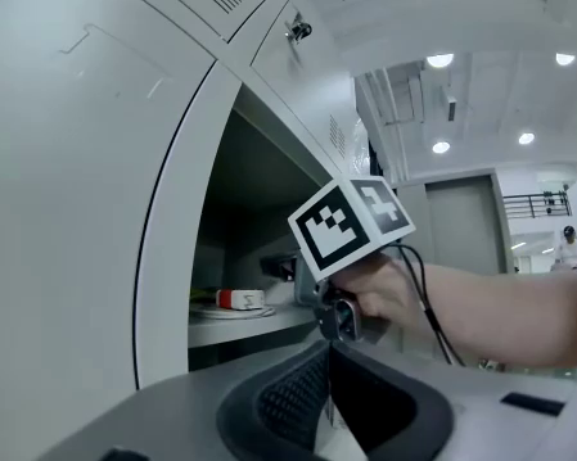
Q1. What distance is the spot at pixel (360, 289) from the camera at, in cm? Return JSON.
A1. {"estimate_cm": 17.0}

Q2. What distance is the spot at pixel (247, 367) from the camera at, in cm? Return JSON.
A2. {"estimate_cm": 7.1}

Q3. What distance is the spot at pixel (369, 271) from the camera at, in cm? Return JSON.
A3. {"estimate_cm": 16.3}

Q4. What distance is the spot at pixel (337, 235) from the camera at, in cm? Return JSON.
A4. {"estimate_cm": 14.4}

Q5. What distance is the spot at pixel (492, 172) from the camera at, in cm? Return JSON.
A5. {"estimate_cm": 18.0}

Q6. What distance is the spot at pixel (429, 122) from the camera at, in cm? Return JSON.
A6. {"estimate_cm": 383.1}

